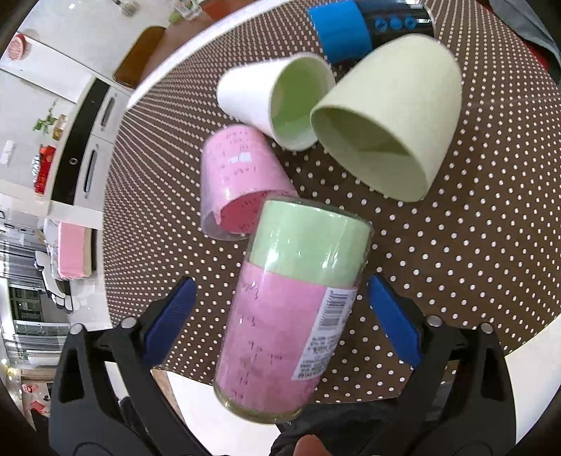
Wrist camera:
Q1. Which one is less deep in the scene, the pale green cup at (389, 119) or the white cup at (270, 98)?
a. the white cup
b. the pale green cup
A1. b.

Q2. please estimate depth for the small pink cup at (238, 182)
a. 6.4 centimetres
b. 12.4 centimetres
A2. b.

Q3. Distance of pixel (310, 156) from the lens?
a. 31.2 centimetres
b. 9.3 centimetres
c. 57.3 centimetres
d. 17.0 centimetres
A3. d.

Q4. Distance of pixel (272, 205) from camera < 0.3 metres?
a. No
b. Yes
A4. b.

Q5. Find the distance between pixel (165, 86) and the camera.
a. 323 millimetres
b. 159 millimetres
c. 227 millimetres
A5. a.

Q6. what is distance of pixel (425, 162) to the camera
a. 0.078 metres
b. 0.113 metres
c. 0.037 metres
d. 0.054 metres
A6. a.

